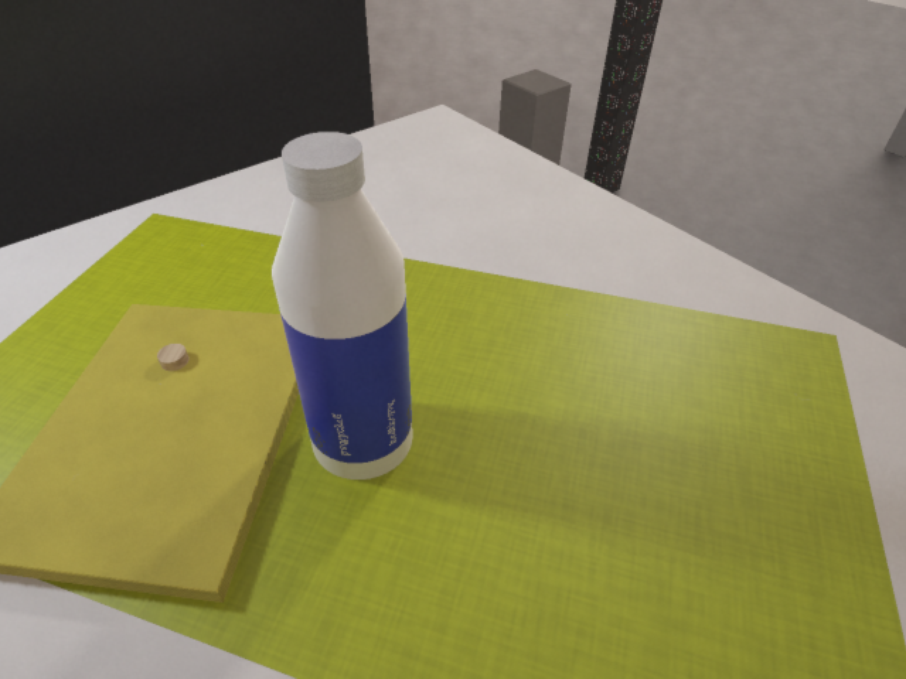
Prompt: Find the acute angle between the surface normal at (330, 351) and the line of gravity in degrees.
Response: 90°.

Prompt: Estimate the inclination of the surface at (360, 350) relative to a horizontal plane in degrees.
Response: 90°.

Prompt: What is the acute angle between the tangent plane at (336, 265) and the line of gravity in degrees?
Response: 24°.

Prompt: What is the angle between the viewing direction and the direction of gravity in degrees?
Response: 46°.

